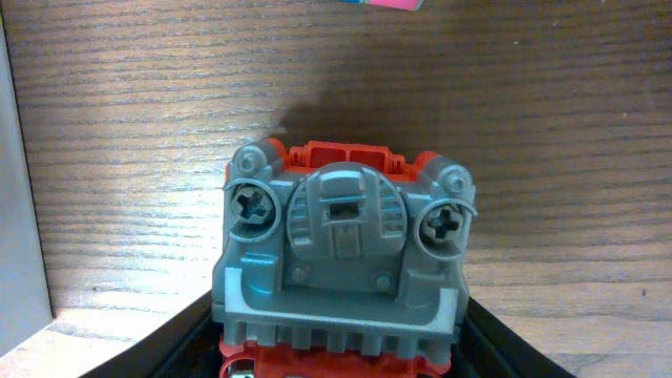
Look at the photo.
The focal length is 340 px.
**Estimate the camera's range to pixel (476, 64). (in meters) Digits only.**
0.116

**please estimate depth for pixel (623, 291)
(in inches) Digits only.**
5.1

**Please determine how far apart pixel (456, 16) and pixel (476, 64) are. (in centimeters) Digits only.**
1.7

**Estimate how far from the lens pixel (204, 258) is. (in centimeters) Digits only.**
13.5

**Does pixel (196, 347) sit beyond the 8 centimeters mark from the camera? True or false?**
False

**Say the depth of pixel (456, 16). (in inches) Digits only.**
4.5

